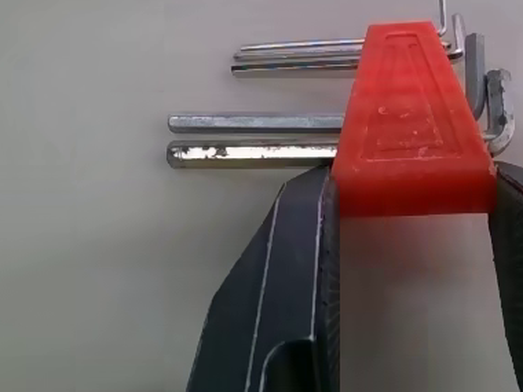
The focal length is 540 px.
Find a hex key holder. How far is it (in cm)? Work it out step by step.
Location: (412, 123)
Edges: (345, 121), (473, 115)
Size in pixels = sqrt((473 - 345)**2 + (121 - 115)**2) = 128 px
Actual size ~ 2.3 cm
Depth = focal length * actual size / size in pixels = 540 * 2.3 / 128 = 9.7 cm
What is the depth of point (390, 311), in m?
0.09
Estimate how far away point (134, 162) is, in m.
0.11
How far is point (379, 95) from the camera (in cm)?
10.6
